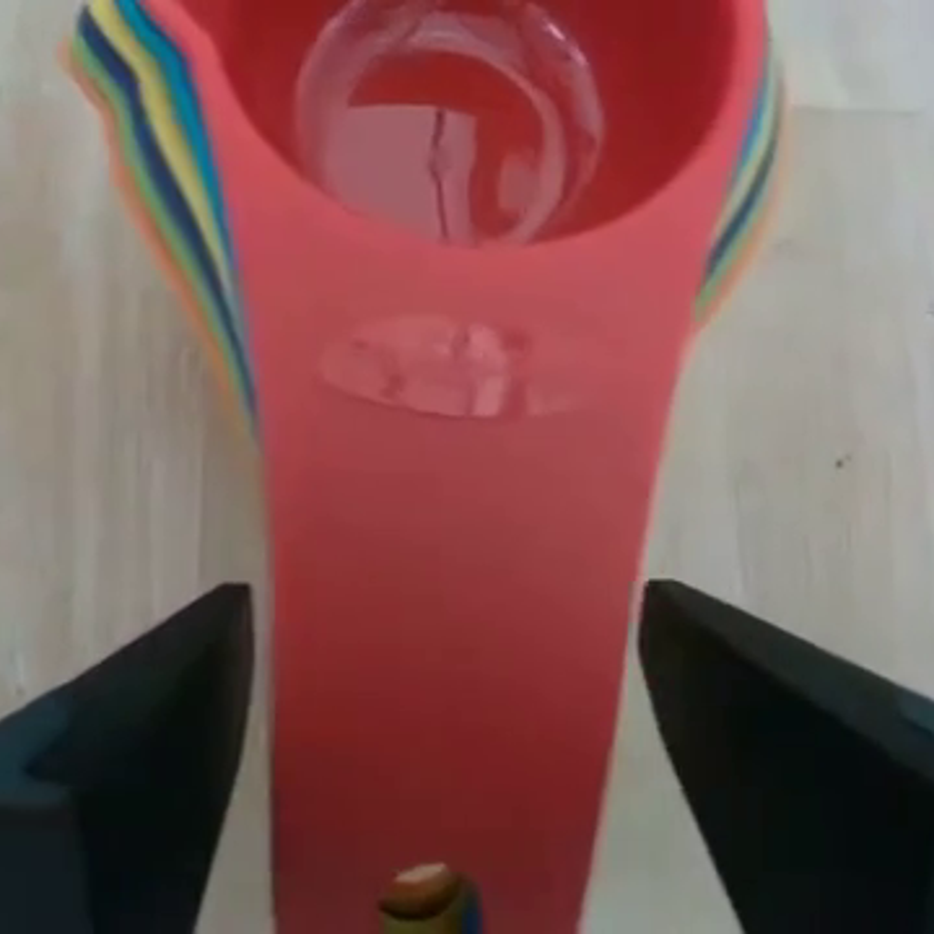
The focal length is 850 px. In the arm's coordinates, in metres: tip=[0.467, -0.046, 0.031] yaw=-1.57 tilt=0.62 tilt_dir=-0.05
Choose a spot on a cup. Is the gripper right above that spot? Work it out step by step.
Cup: at (470, 335)
Going straight down, the gripper lands at: (442, 615)
Gap right in the picture ≈ -0.002 m
Gap up in the picture ≈ 0.020 m
Picture right, in the arm's axes = (cos(yaw), sin(yaw)) = (cos(-1.57), sin(-1.57)) = (0.001, -1.000)
Picture up, in the arm's axes = (-sin(yaw), cos(yaw)) = (1.000, 0.001)
Move = gap right * picture right + gap up * picture up = -0.002 * (0.001, -1.000) + 0.020 * (1.000, 0.001) = (0.020, 0.002) m
Target = tip + move = (0.467, -0.046) + (0.020, 0.002) = (0.487, -0.044) m
Length of the move = sqrt(0.020^2 + 0.002^2) = 0.02010 m
Lined up (within 0.02 m)? 0.02010 >= 0.02, so no
